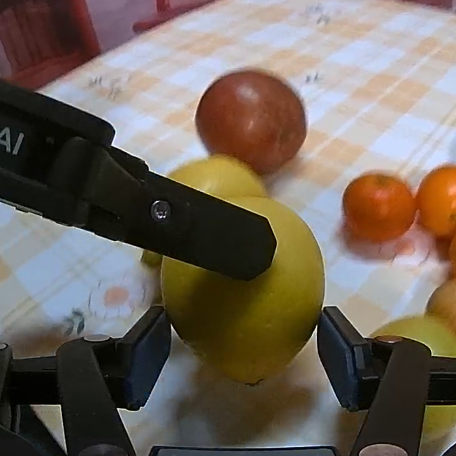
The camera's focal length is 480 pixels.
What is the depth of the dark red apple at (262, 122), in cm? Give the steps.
Actual size ~ 6.4 cm
Opposite edges: (203, 96), (303, 141)
Size in the image = sqrt((303 - 203)**2 + (141 - 96)**2) = 110 px
Distance = focal length * actual size / size in the image = 480 * 6.4 / 110 = 27.9 cm
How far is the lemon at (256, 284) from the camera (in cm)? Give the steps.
Actual size ~ 5.2 cm
Opposite edges: (188, 344), (313, 235)
Size in the image = sqrt((313 - 188)**2 + (344 - 235)**2) = 166 px
Distance = focal length * actual size / size in the image = 480 * 5.2 / 166 = 15.0 cm
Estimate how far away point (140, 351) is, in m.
0.102
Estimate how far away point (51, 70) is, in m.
0.694
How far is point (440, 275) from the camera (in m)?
0.215
